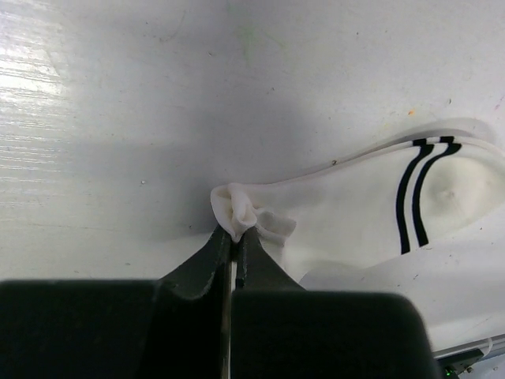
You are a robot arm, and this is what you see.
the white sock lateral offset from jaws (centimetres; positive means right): 7
